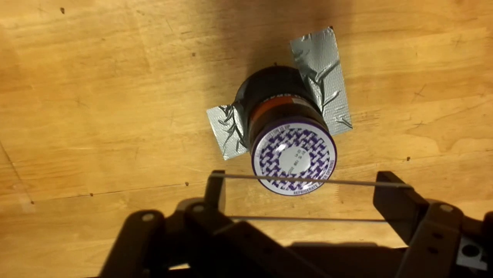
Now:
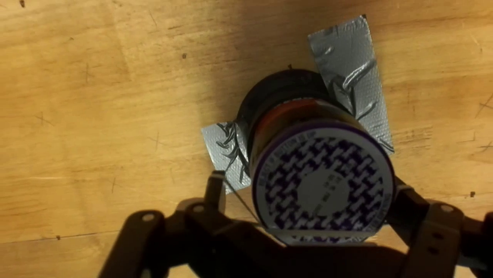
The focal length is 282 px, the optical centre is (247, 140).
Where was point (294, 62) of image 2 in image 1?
[278, 60]
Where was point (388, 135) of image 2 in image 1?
[348, 116]
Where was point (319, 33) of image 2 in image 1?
[298, 39]
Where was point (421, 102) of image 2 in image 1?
[372, 92]
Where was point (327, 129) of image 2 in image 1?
[297, 123]
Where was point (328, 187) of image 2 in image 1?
[297, 156]
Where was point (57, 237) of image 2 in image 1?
[91, 194]
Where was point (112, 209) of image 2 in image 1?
[136, 172]
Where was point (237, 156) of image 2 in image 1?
[234, 131]
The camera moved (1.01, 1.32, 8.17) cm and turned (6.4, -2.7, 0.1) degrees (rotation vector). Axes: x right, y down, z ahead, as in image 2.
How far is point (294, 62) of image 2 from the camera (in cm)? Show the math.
In image 1: (278, 60)
Lens distortion: small
With the camera's turn undone = (278, 60) rotated by (-6.4, 2.7, -0.1) degrees = (290, 93)
Disparity in y = 93 − 62 = 31 px
Pixels from centre = 93 − 140 = -47 px
Depth = (focal length × move down − pixels from centre × move ahead) / disparity = (282 × 1.32 − (-47) × 8.17) / 31 = (372.24 − (-383.99)) / 31 = 756.23 / 31 = 24.4 cm
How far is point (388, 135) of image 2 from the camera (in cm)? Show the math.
In image 1: (348, 116)
Lens distortion: small
With the camera's turn undone = (348, 116) rotated by (-6.4, 2.7, -0.1) degrees = (363, 147)
Disparity in x = 363 − 388 = -25 px
Pixels from centre = 363 − 247 = 116 px
Depth = (focal length × move right − pixels from centre × move ahead) / disparity = (282 × 1.01 − 116 × 8.17) / (-25) = (284.82 − 947.72) / (-25) = -662.9 / (-25) = 26.5 cm
